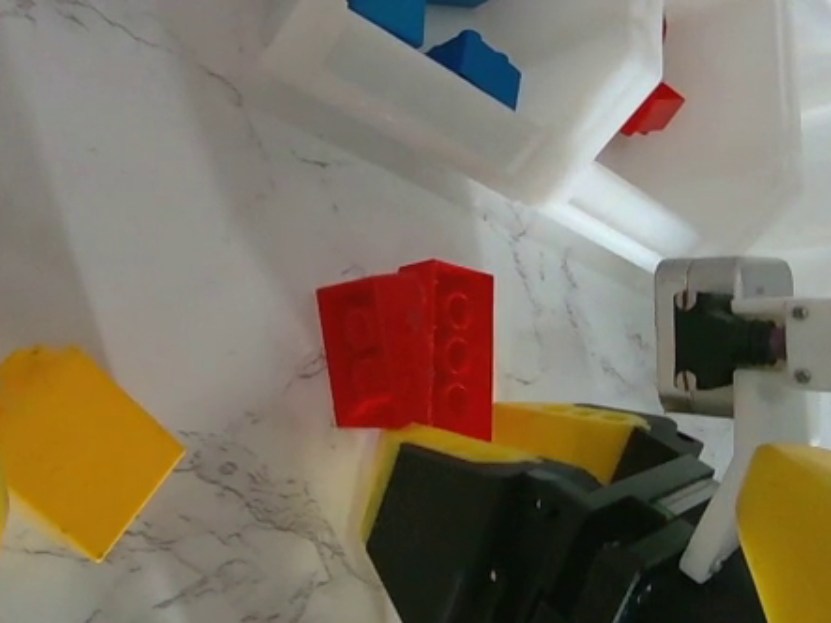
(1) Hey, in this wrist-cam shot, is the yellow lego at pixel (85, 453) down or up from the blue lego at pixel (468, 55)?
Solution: Down.
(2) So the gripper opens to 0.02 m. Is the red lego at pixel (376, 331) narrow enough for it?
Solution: No.
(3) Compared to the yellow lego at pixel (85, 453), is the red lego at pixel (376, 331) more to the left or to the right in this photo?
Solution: Right.
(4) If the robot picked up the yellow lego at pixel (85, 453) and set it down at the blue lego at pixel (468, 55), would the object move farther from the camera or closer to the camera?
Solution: Farther.
